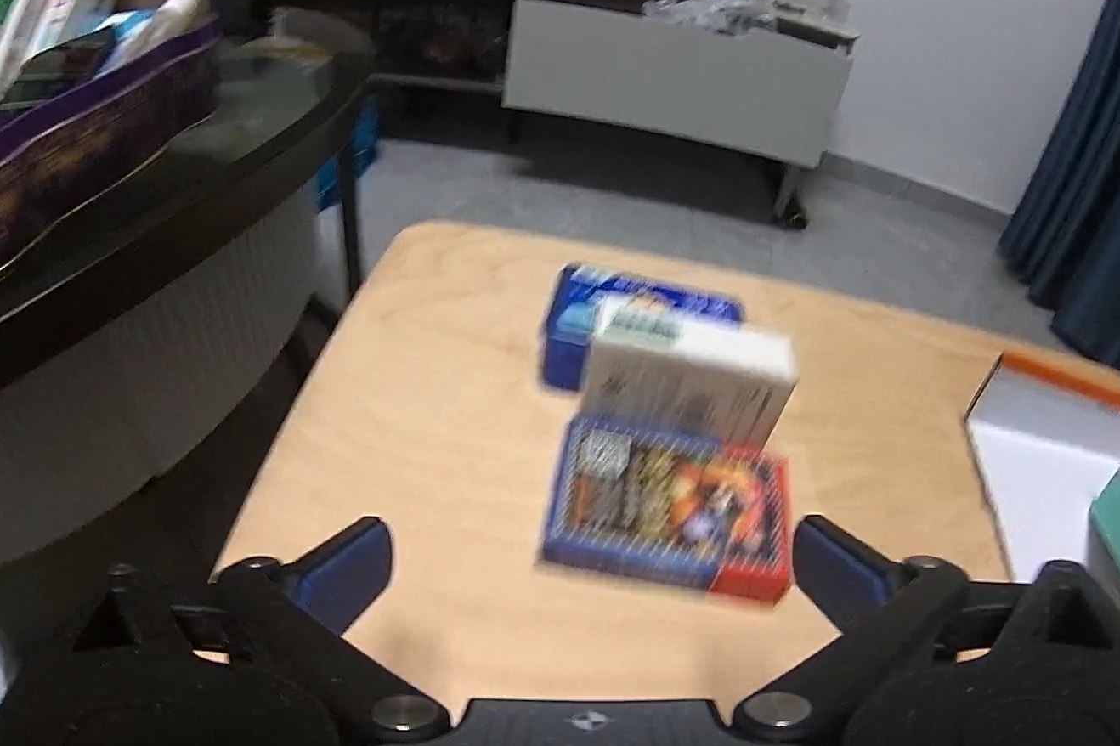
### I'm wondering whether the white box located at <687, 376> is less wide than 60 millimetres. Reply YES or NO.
YES.

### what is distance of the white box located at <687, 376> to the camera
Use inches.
8.9

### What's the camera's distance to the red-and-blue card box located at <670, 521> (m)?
0.213

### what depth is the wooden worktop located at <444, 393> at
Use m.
0.266

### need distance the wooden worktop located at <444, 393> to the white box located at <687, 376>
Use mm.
105

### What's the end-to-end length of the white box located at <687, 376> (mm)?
77

